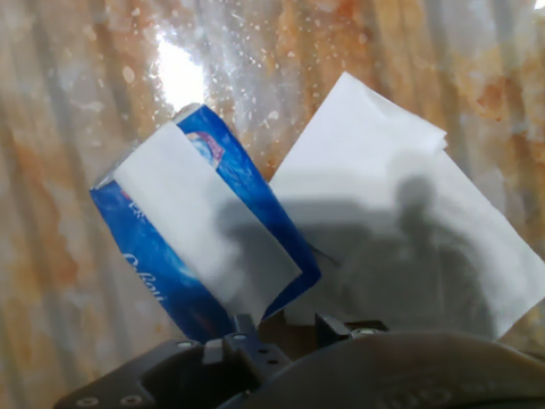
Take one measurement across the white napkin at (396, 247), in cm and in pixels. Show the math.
Real size ~ 20.9 cm
Endpoints: (280, 167), (510, 325)
Size in the image = sqrt((510 - 280)**2 + (325 - 167)**2) = 279 px
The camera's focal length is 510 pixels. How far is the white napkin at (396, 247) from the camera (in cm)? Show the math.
Depth = focal length * real size / size in the image = 510 * 20.9 / 279 = 38.2 cm
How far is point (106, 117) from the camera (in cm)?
37.3
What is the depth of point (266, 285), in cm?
33.3
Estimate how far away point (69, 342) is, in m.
0.397
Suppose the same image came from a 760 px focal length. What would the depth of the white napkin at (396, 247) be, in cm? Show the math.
Depth = focal length * real size / size in the image = 760 * 20.9 / 279 = 56.9 cm
